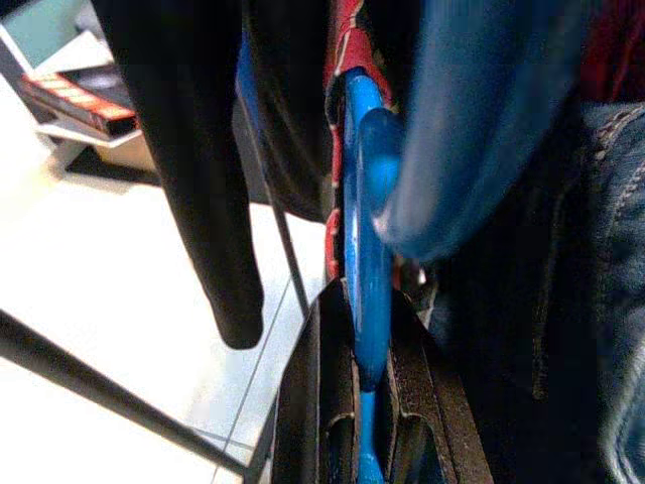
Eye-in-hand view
Q1. What's the depth of the spot at pixel [63, 90] in this frame? I need it in cm.
A1. 102.8 centimetres.

Q2. Give me the range from the camera to the spot at pixel [566, 17]. I need it in cm.
A2. 6.3 centimetres.

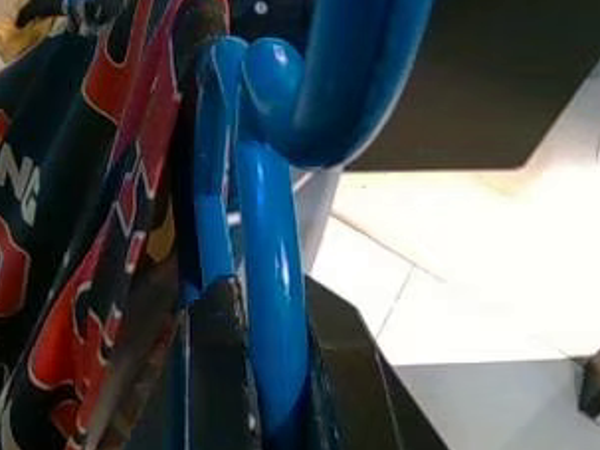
Q3. What's the depth of the spot at pixel [282, 193] in this frame? I need it in cm.
A3. 8.2 centimetres.

Q4. Give me the range from the camera to the spot at pixel [395, 284]. I need it in cm.
A4. 136.0 centimetres.

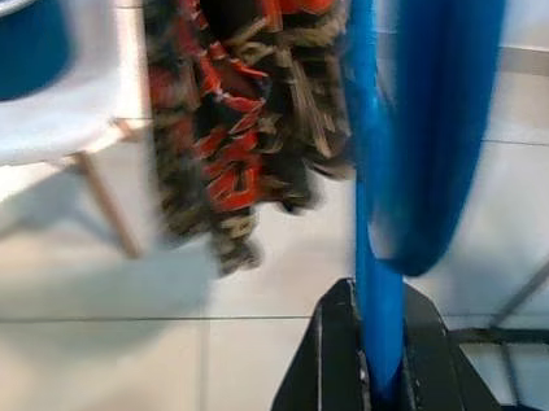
Q5. What's the depth of the spot at pixel [36, 116] in this frame? I need it in cm.
A5. 80.0 centimetres.

Q6. Give me the range from the camera to the spot at pixel [451, 385]. I need it in cm.
A6. 6.7 centimetres.

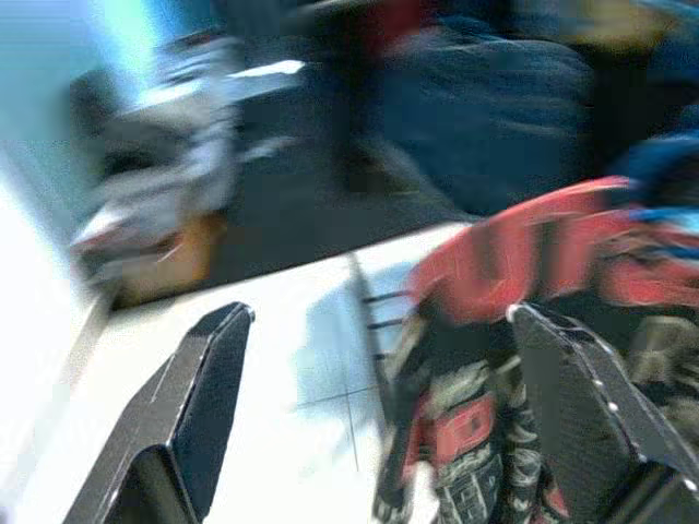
Q7. What's the depth of the spot at pixel [576, 493] in this frame? I need it in cm.
A7. 7.9 centimetres.

Q8. Give me the range from the camera to the spot at pixel [311, 430]. I need it in cm.
A8. 98.5 centimetres.

